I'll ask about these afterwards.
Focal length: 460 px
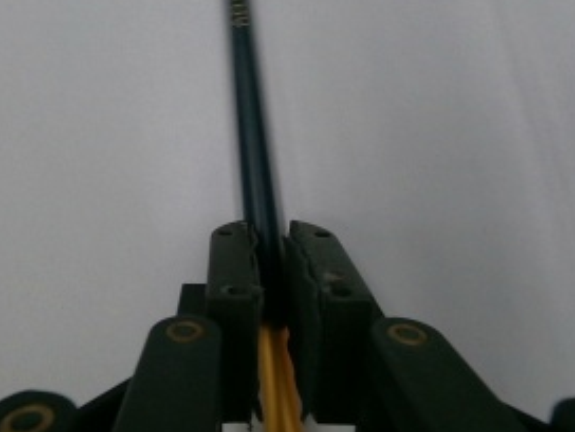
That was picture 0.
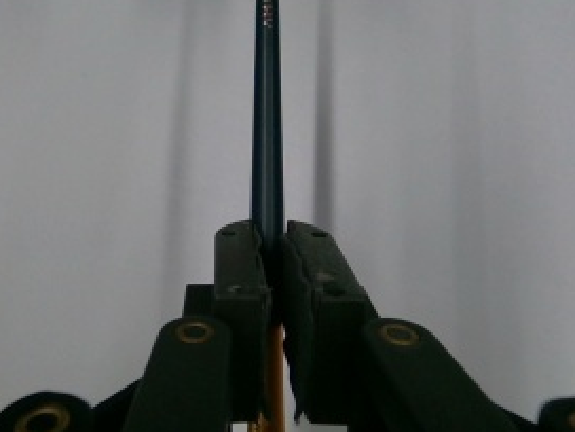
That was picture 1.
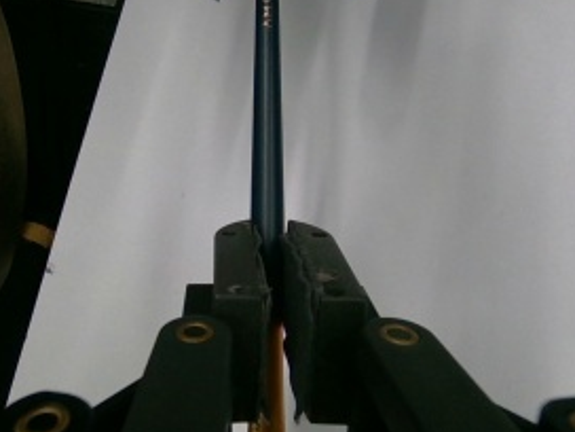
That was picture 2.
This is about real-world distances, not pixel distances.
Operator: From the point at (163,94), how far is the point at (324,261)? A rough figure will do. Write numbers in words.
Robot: one hundred twenty-eight millimetres
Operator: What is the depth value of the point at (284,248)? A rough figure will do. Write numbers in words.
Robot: one hundred millimetres
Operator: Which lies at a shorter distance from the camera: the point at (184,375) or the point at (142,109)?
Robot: the point at (184,375)
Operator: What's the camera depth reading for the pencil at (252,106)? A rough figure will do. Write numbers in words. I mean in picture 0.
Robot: one hundred sixteen millimetres
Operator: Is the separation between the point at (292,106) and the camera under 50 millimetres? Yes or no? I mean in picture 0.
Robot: no
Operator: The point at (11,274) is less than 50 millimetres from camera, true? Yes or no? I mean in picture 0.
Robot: no
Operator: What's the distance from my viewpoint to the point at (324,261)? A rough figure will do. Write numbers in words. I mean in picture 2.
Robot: eighty-nine millimetres
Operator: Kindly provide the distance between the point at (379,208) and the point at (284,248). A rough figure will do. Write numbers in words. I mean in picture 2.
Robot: ninety-three millimetres
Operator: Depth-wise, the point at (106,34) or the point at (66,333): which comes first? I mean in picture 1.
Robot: the point at (66,333)
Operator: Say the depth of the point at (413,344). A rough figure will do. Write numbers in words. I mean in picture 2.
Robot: seventy-one millimetres
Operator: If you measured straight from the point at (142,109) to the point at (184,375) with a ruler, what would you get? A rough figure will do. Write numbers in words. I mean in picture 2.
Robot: one hundred forty-seven millimetres
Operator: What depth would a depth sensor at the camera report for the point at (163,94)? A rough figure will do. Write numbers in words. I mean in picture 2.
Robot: one hundred eighty-seven millimetres
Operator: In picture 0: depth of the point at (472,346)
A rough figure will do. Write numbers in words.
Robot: one hundred fifteen millimetres
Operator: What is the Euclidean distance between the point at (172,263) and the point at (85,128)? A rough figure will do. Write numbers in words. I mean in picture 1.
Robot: sixty-eight millimetres
